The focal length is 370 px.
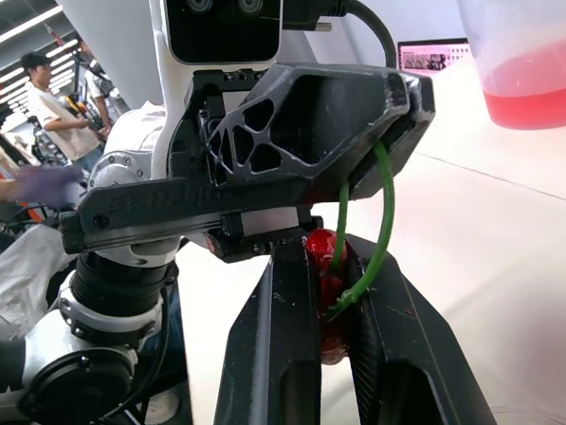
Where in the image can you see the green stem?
(388, 212)

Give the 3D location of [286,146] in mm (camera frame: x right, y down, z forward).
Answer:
(1, -14, 78)

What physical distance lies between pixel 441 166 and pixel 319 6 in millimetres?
363

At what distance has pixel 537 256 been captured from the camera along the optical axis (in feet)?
0.933

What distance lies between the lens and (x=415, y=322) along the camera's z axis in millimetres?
62

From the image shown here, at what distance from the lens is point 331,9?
0.144 m

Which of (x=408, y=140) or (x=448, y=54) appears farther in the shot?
(x=448, y=54)

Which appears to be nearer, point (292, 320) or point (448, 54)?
point (292, 320)

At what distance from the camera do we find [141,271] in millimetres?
239

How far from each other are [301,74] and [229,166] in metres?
0.043

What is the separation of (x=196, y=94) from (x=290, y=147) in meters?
0.062

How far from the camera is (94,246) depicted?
0.102 meters

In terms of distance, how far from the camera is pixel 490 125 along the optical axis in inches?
18.86

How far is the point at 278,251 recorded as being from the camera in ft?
0.247

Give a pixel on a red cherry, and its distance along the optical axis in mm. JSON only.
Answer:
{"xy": [320, 252], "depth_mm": 76}

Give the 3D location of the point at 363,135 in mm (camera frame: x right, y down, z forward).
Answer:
(13, -13, 62)

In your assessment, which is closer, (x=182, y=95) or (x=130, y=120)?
(x=182, y=95)

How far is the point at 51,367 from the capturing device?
0.764 ft

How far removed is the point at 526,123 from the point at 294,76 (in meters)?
0.468
